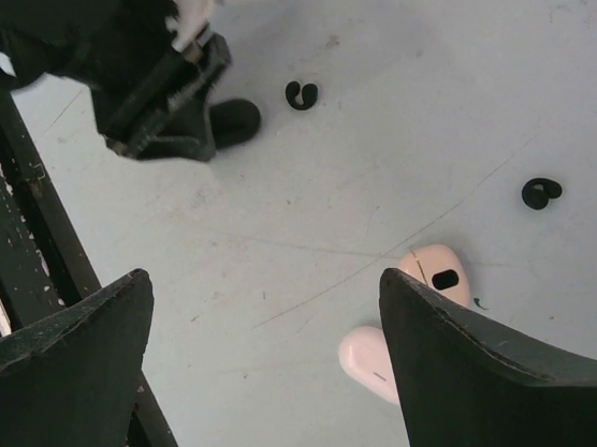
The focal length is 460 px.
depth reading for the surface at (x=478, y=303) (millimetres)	352
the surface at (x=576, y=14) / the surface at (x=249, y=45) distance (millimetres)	264
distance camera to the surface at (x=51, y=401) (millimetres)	78
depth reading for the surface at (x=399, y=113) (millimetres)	377
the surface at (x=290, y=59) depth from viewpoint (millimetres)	388
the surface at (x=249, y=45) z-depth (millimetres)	391
